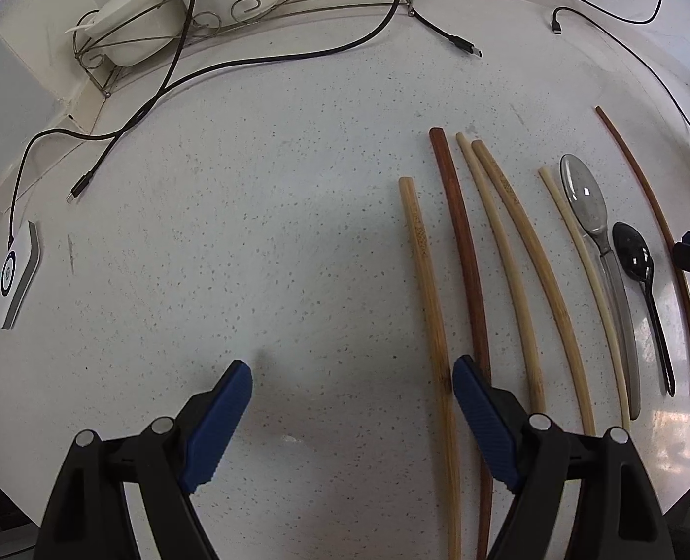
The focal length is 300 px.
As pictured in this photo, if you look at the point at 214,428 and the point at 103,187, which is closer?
the point at 214,428

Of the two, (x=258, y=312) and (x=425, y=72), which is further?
(x=425, y=72)

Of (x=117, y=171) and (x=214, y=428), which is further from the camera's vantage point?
(x=117, y=171)

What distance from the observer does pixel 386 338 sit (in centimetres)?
12.9

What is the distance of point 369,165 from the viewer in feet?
0.487

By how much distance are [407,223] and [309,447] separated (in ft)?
0.370

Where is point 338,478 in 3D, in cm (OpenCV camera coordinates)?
(-0.4, 9.0, 11.6)

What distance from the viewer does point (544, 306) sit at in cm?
12.6

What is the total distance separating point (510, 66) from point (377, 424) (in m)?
0.259

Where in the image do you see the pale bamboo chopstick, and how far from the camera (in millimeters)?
(430, 301), 130 millimeters

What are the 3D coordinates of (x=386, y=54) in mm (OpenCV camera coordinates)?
(28, -161, 171)

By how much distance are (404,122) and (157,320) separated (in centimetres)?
17.4

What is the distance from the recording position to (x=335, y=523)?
4.33 inches

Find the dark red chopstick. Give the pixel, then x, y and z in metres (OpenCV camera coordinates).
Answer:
[462,251], at (0.054, -0.013, 0.132)

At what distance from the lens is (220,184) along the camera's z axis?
0.153 meters

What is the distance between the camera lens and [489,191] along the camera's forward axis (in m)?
0.138

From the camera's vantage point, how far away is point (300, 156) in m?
0.153

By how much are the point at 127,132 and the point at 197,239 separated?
0.460ft

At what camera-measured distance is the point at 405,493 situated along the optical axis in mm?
112
